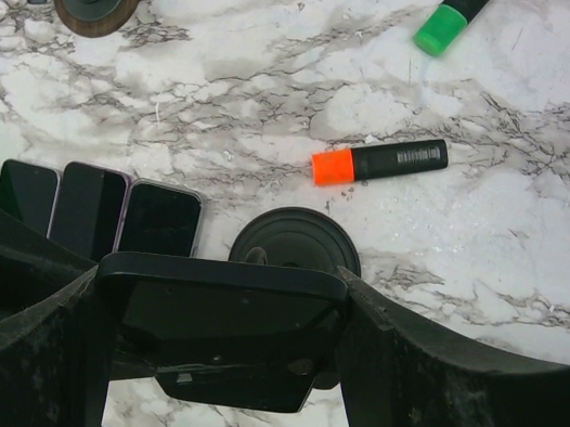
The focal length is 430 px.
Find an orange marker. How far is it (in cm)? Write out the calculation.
Location: (380, 160)
Opposite edges: (312, 170), (447, 154)
Size in pixels = sqrt((447 - 312)^2 + (170 - 154)^2) = 136 px
Physical size: about 10.5 cm
Depth = focal length * physical size / size in pixels = 430 * 10.5 / 136 = 33.2 cm
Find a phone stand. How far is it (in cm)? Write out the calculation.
Location: (295, 242)
Opposite edges: (242, 231), (353, 245)
Size in pixels = sqrt((353 - 242)^2 + (245 - 231)^2) = 112 px
Physical size: about 9.3 cm
Depth = focal length * physical size / size in pixels = 430 * 9.3 / 112 = 35.7 cm
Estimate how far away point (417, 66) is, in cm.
35.0
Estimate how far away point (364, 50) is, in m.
0.359
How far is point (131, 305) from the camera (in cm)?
12.2
